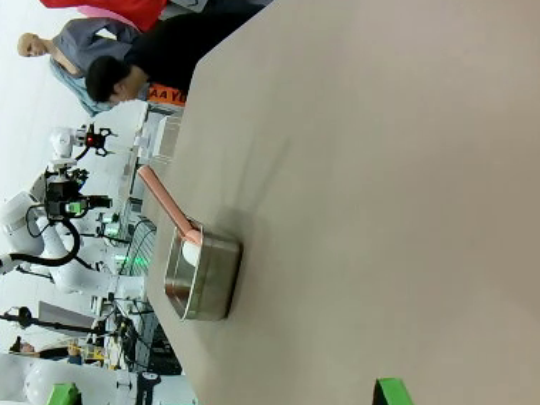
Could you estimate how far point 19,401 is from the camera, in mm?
988 mm

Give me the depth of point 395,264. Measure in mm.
353 mm

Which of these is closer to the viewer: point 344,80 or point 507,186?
Point 507,186

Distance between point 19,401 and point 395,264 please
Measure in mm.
983 mm

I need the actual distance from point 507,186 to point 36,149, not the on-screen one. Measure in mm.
4420 mm

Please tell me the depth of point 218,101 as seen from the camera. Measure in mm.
944 mm

